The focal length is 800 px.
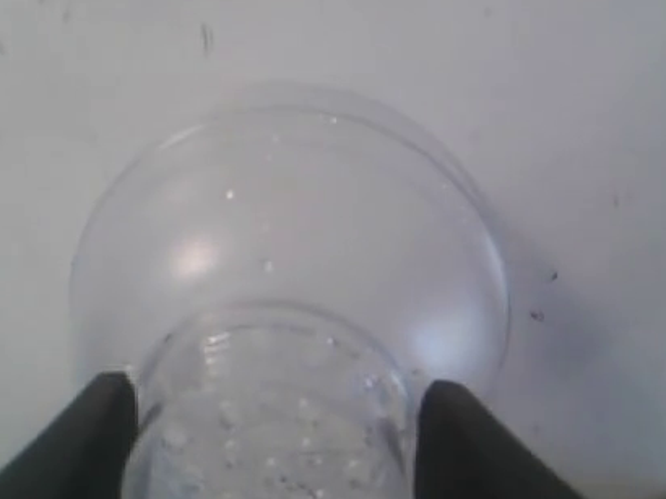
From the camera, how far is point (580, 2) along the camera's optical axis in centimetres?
14.2

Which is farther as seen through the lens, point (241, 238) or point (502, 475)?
point (241, 238)

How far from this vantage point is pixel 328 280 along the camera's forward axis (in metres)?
0.15

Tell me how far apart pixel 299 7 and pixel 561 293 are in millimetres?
74

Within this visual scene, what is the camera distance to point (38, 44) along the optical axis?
15.0cm

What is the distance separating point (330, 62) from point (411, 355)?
0.06m

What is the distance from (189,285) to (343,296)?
3.0cm

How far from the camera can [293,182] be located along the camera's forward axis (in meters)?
0.15

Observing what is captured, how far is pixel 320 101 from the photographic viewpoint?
0.15m

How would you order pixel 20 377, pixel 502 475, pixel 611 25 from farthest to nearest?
pixel 20 377 > pixel 611 25 > pixel 502 475

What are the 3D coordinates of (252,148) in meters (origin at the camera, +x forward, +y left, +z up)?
(0.148, 0.015, 0.019)

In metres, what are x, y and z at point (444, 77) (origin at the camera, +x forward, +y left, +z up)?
(0.148, -0.020, 0.031)

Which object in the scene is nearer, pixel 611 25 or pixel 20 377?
pixel 611 25

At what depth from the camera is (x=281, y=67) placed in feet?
0.49

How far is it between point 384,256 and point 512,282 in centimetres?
2.7

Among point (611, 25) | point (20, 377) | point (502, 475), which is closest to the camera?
point (502, 475)

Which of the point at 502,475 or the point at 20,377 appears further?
the point at 20,377

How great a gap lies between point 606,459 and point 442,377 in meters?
0.04

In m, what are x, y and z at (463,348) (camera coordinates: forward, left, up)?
(0.160, -0.026, -0.019)

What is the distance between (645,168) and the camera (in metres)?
0.15

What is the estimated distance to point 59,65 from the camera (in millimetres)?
151

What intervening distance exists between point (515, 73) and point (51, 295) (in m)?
0.10

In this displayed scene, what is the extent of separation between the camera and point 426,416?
112mm
